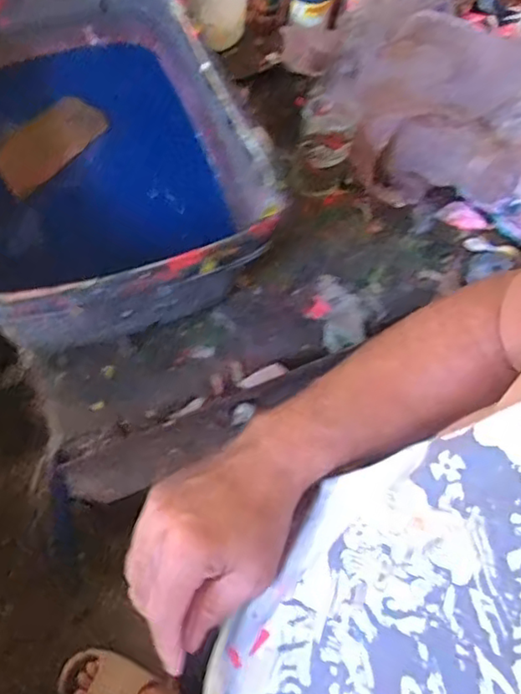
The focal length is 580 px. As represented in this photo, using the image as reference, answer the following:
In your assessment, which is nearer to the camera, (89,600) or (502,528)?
(502,528)

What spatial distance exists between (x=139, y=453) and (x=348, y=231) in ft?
1.15

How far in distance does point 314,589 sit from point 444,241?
0.46 metres

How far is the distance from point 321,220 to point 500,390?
32.4cm

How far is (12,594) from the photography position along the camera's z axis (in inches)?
55.79

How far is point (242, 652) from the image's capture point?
16.32 inches

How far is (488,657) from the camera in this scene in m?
0.26

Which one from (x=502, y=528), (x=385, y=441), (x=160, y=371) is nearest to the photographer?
(x=502, y=528)

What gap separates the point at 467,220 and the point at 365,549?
1.602 ft

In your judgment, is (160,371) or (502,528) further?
(160,371)

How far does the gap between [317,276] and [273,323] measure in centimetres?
7.5

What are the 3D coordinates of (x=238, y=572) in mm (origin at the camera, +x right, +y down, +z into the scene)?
(-20, 141, 397)

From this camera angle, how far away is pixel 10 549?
4.729 feet

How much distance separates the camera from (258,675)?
0.38 metres

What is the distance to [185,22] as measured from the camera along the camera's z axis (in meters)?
0.60

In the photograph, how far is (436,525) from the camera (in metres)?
0.29

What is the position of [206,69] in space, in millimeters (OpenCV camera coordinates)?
(-60, -294, 582)

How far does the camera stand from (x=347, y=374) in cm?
44.5

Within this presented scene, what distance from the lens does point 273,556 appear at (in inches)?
15.64

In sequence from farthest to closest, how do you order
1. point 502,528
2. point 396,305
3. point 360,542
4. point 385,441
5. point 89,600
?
point 89,600, point 396,305, point 385,441, point 360,542, point 502,528

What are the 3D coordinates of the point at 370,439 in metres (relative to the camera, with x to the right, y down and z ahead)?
(0.068, 0.059, 0.429)

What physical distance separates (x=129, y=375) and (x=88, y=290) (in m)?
0.16

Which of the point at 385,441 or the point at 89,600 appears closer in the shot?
the point at 385,441
